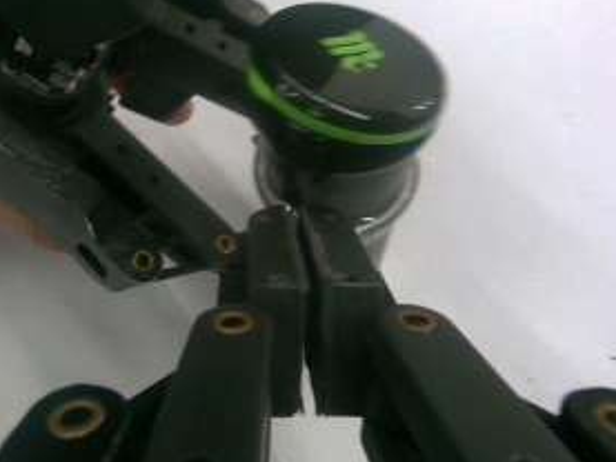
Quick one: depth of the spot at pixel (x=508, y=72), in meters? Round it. 0.25
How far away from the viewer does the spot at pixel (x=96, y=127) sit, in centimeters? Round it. 10
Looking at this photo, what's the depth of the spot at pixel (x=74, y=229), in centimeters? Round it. 10
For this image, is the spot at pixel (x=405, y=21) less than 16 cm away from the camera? nope
